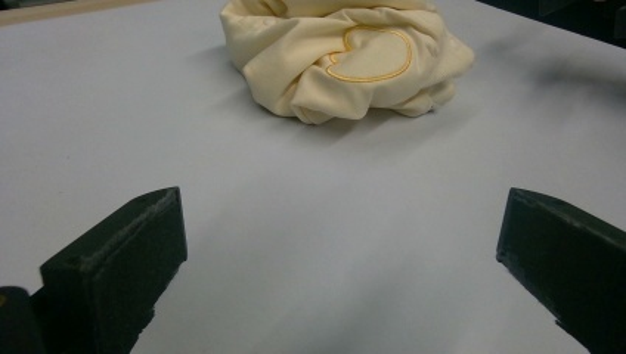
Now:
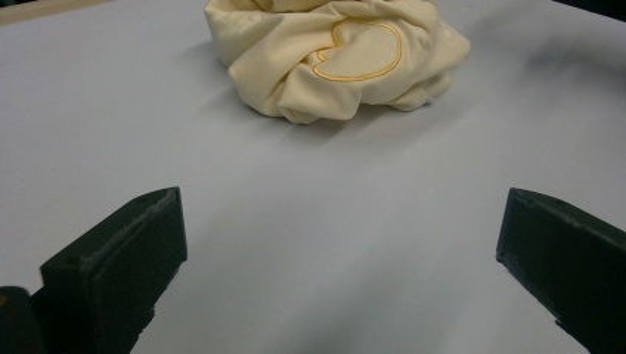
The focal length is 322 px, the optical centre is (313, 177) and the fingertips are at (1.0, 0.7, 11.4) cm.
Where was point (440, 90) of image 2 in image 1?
[445, 98]
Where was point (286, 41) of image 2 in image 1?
[300, 43]
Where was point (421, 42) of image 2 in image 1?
[429, 48]
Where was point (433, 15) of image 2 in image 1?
[440, 25]
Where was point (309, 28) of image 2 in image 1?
[322, 33]
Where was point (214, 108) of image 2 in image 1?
[225, 108]
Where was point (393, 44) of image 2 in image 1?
[403, 50]
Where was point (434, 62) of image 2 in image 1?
[441, 69]
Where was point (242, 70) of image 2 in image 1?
[257, 69]
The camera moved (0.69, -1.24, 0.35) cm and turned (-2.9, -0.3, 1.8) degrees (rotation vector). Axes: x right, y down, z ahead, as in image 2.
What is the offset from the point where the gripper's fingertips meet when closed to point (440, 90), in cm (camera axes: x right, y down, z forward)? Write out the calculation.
Same point in image 1: (445, 98)
Lens distortion: small
Corrected for the turn = (445, 98) rotated by (2.9, 0.3, -1.8) degrees = (446, 76)
Shift in y = 76 - 90 = -14 px
Pixels from centre = 76 - 177 = -101 px
Depth = (focal length * move down - pixels from centre * move ahead) / shift = (322 * (-1.24) - (-101) * 0.35) / (-14) = (-399.28 - (-35.35)) / (-14) = -363.93 / (-14) = 26.0 cm
Right of the camera ≈ 10.4 cm
Down from the camera ≈ -7.1 cm
From the fingertips = (right, down, depth) - fingertips = (10.4, -7.1, 26.0) - (1.0, 0.7, 11.4) = (9.4, -7.8, 14.6) cm
Would the fingertips close on that exact spot? no
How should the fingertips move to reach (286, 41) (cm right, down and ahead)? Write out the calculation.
Same point in image 1: (300, 43)
Lens distortion: small
Corrected for the turn = (300, 43) rotated by (2.9, 0.3, -1.8) degrees = (297, 24)
Shift in y = 24 - 41 = -17 px
Pixels from centre = 24 - 177 = -153 px
Depth = (focal length * move down - pixels from centre * move ahead) / shift = (322 * (-1.24) - (-153) * 0.35) / (-17) = (-399.28 - (-53.55)) / (-17) = -345.73 / (-17) = 20.3 cm
Right of the camera = (x - centre x) * depth / focal length = (286 - 313) * 20.3 / 322 = -1.7 cm
Down from the camera = (y - centre y) * depth / focal length = (41 - 177) * 20.3 / 322 = -8.6 cm
From the fingertips = (right, down, depth) - fingertips = (-1.7, -8.6, 20.3) - (1.0, 0.7, 11.4) = (-2.7, -9.3, 8.9) cm
Would the fingertips close on that exact spot? no
